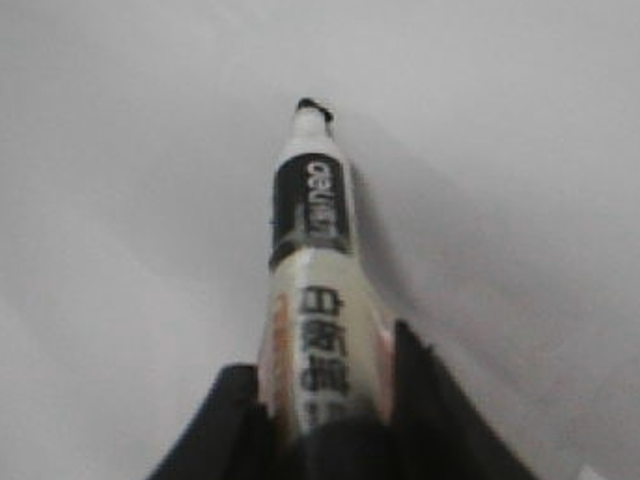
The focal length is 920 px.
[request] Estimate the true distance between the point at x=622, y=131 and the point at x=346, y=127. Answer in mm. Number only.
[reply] 64
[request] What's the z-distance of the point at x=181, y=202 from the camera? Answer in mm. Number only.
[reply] 251
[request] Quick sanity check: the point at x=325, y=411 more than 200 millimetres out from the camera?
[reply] No
